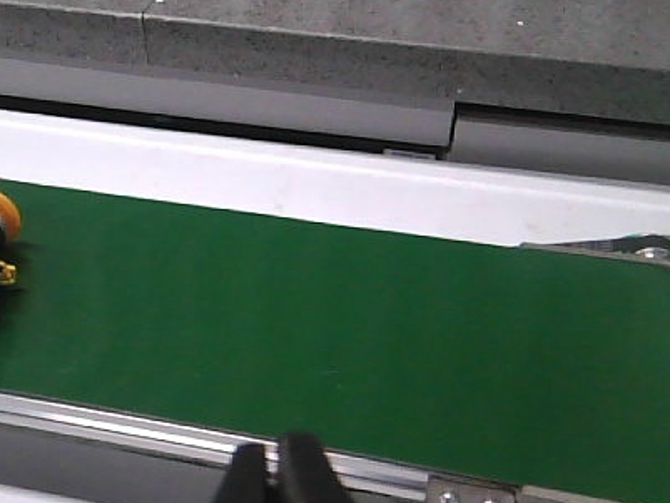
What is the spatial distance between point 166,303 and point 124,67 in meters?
0.276

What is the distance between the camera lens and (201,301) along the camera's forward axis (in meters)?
0.393

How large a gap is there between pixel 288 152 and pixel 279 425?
32.4 cm

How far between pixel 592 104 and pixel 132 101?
330 millimetres

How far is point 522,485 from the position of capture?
0.322 metres

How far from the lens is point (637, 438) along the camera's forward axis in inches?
13.50

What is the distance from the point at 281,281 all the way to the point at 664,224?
0.975ft

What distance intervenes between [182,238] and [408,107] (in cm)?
23.7

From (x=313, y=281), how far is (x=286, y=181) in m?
0.203

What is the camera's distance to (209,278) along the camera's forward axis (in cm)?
40.6

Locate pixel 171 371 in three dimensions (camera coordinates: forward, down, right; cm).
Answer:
(35.8, 5.3, -7.2)

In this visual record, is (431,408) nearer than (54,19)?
Yes

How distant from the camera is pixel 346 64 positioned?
57.3cm

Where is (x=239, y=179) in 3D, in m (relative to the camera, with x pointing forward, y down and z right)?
(0.599, -0.053, -0.070)

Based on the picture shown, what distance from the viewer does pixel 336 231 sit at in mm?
440

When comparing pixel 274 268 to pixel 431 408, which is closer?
pixel 431 408

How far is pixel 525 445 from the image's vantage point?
33.7 centimetres

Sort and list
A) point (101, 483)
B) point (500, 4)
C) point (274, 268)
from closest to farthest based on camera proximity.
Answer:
point (101, 483) → point (274, 268) → point (500, 4)

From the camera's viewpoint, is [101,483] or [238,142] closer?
[101,483]

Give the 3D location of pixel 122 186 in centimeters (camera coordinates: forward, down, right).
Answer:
(58.9, -4.7, -15.4)

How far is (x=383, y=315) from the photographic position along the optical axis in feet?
1.287

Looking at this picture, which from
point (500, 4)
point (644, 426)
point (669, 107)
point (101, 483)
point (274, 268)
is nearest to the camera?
point (644, 426)

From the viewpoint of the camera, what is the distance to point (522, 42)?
22.32 inches
